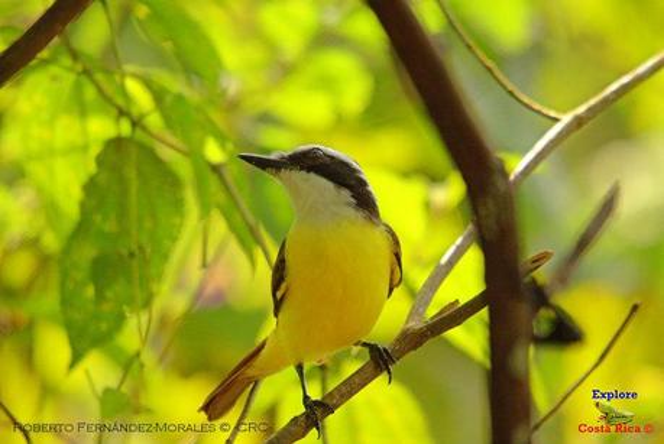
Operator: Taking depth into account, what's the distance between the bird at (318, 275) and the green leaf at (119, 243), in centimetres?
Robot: 16.8
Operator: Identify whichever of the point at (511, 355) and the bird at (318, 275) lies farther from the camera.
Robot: bird at (318, 275)
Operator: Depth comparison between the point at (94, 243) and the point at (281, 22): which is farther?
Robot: point at (281, 22)
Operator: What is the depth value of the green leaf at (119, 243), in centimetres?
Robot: 90.8
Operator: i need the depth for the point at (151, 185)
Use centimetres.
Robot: 91.0
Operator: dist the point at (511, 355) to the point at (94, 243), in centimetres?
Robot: 39.9
